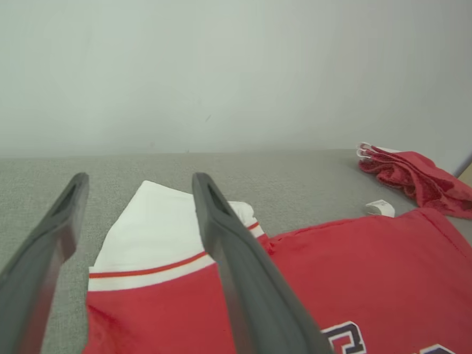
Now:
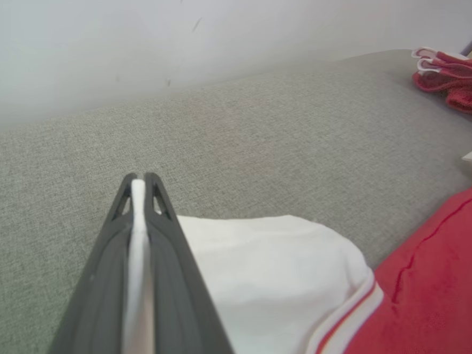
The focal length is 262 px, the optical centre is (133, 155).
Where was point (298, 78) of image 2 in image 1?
[270, 153]
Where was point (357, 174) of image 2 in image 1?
[283, 202]
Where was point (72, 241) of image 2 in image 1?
[124, 197]
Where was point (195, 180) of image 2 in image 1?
[186, 187]
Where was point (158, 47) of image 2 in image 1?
[182, 126]
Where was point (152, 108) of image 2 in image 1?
[171, 156]
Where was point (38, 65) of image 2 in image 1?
[106, 127]
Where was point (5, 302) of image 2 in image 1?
[95, 210]
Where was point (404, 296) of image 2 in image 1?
[285, 249]
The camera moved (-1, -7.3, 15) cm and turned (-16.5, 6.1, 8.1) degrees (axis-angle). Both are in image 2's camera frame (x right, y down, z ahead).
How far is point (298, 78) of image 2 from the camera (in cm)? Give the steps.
Match in image 1: (270, 153)
Lens distortion: small
With the camera's turn undone = (270, 153) rotated by (16.5, -6.1, -8.1) degrees = (235, 59)
Disparity in x = 235 - 298 = -63 px
Pixels from centre = 235 - 133 = 102 px
Depth = (focal length * move right - pixels from centre * move ahead) / disparity = (262 * (-1) - 102 * 15) / (-63) = (-262 - 1530) / (-63) = -1792 / (-63) = 28.4 cm
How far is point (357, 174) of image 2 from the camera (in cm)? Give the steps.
Match in image 1: (283, 202)
Lens distortion: too large to triangulate
Estimated depth ~ 17.5 cm
